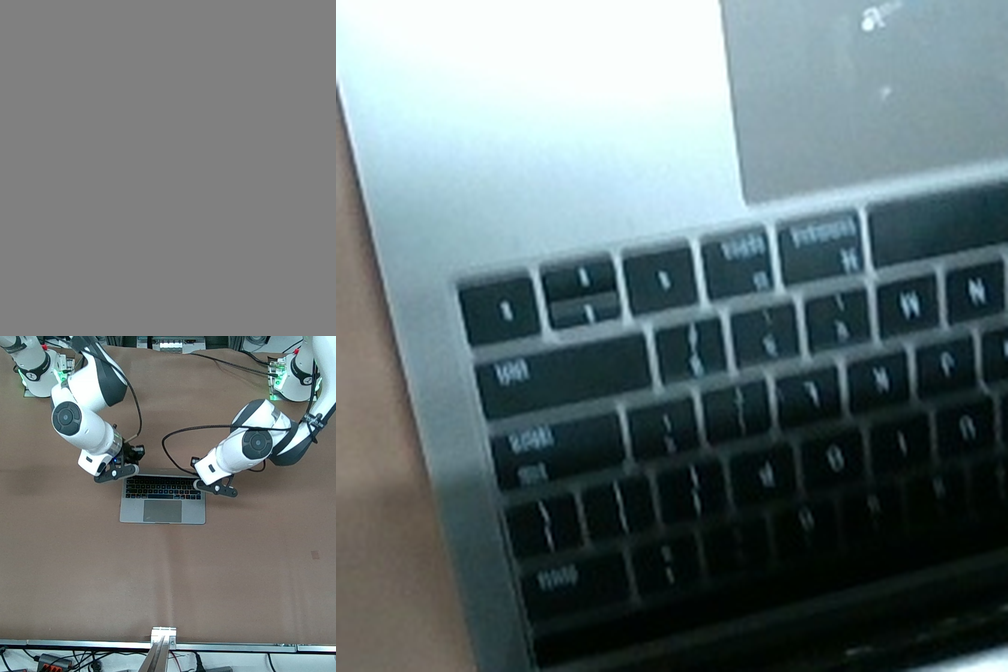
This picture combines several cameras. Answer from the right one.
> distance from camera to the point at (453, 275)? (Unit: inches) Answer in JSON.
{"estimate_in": 10.3}
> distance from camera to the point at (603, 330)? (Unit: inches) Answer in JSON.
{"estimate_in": 10.8}
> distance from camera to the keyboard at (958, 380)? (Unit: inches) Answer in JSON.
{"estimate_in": 11.8}
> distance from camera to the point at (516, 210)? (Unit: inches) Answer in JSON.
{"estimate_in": 10.3}
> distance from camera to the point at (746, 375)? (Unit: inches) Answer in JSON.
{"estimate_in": 11.3}
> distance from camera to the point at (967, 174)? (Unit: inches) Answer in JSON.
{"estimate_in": 11.2}
